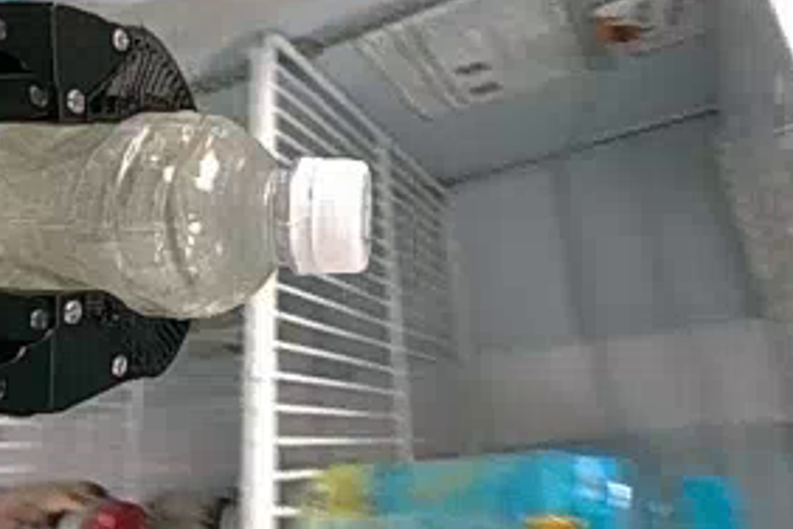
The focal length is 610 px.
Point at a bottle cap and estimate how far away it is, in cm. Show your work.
Position in the image: (333, 181)
Edge pixels: (330, 158), (330, 271)
Apparent size = 271 − 158 = 113 px
True size ≈ 2.8 cm
Depth = focal length × true size / apparent size = 610 × 2.8 / 113 = 15.1 cm
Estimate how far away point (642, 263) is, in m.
0.585
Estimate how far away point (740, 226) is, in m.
0.553
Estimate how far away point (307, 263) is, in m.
0.153
